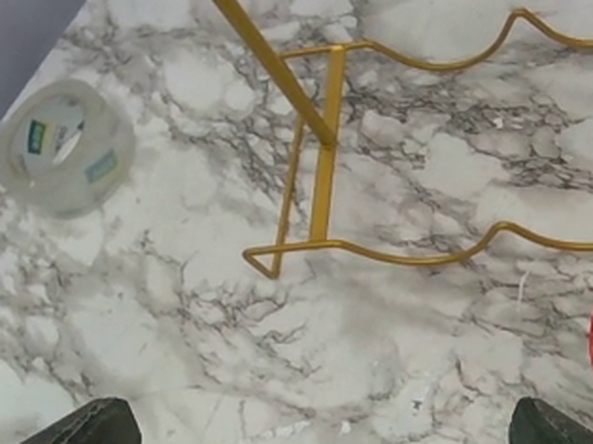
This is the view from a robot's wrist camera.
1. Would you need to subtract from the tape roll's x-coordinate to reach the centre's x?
no
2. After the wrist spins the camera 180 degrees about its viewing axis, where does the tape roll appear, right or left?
right
